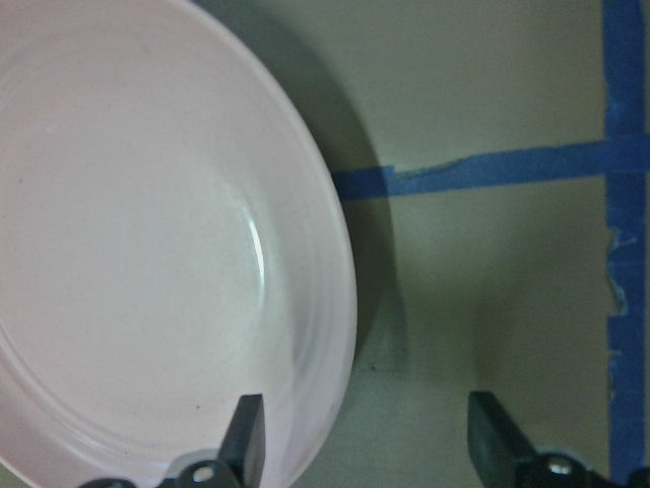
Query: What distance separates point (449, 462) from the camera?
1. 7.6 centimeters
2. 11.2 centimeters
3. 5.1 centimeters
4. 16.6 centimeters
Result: 4
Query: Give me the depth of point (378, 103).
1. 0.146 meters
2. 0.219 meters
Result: 1
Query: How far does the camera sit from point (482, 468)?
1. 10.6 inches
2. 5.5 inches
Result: 2
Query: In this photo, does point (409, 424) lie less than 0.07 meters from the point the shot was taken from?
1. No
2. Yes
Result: 1
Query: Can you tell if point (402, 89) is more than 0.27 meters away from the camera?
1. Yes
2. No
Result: 2
